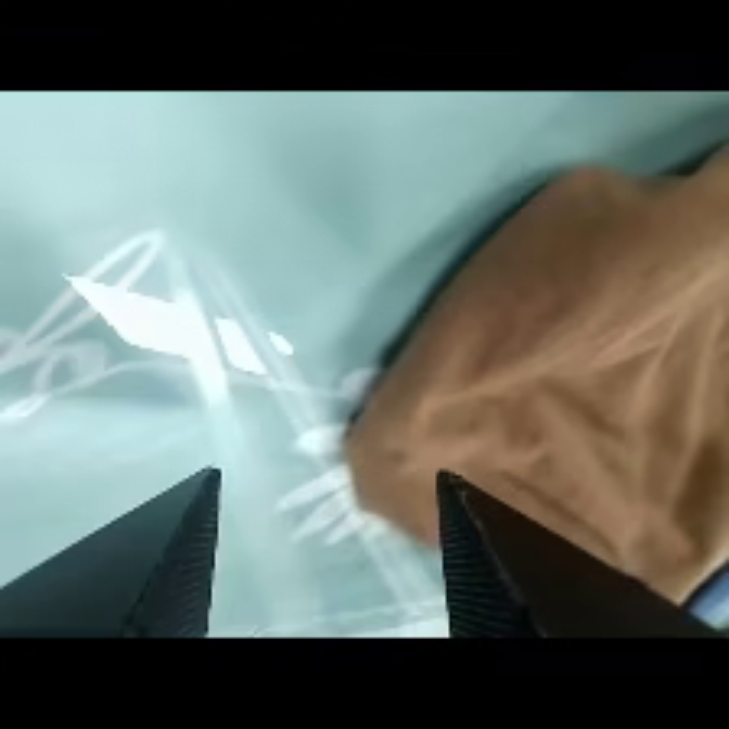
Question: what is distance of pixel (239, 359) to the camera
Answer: 7.1 inches.

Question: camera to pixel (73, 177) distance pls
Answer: 5.0 inches.

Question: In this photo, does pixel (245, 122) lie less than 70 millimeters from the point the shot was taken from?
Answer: No.

